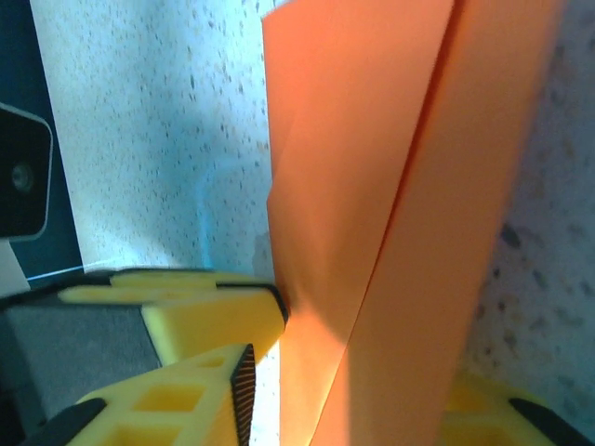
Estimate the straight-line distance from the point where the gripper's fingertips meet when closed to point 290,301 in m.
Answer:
0.031

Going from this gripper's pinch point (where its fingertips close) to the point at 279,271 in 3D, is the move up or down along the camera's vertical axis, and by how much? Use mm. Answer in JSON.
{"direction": "up", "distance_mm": 19}

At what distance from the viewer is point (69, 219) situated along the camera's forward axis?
486 mm

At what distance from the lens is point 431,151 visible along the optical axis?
0.073 meters

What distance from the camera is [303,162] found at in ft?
0.341

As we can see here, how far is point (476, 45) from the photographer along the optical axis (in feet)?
0.209

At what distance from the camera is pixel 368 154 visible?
8.5 cm

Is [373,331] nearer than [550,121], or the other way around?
[550,121]

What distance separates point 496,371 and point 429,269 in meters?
0.026

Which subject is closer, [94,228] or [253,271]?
[253,271]

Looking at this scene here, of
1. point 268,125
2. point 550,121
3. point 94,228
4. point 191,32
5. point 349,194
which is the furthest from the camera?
point 94,228

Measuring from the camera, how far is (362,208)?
0.293 ft

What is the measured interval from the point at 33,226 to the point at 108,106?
0.525ft

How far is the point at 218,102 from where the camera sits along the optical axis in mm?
142

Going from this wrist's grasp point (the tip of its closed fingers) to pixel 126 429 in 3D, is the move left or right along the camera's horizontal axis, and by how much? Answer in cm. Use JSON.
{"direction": "left", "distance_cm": 2.9}

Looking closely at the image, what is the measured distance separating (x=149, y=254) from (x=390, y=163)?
0.213 m

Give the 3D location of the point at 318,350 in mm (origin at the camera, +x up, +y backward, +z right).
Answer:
(-39, -115, 6)

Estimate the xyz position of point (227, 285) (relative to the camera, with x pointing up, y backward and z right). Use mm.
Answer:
(-20, -123, -24)

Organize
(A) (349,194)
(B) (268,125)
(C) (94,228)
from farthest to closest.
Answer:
(C) (94,228), (B) (268,125), (A) (349,194)

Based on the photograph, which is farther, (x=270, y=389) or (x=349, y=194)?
(x=270, y=389)

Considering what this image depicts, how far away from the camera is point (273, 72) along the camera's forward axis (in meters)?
0.111

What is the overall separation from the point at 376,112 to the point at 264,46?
5.3 cm

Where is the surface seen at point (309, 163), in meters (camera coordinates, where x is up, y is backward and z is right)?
(0.018, -0.102, 0.003)

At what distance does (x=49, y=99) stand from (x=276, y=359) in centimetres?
47.1

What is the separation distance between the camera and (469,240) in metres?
0.073

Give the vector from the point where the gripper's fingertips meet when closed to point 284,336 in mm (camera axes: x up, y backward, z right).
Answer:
(-5, -38, -7)
